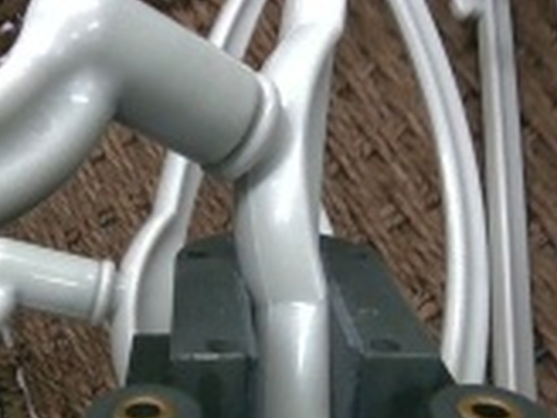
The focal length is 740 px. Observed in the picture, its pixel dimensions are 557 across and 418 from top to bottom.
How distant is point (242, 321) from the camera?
8.4 cm

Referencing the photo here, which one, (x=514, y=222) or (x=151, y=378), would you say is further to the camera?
(x=514, y=222)

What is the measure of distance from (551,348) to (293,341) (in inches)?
5.18

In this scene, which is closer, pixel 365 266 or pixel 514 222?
pixel 365 266

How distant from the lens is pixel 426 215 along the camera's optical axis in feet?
0.709

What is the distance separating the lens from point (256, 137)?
8.8cm

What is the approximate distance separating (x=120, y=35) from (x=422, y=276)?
0.497 ft

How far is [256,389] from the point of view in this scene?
84mm

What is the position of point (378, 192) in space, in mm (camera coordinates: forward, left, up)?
(222, -29, 5)

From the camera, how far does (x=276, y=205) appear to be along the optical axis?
90 mm

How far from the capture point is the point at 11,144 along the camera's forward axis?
66 millimetres

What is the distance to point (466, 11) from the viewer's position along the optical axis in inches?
9.42

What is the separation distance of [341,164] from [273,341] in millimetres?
147

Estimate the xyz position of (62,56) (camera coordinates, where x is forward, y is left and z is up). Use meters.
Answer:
(0.069, 0.020, 0.014)

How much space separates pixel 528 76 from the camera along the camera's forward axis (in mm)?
230

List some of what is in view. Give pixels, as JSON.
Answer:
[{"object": "silver hanger", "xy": [290, 399]}]

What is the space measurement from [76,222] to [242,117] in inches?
6.14
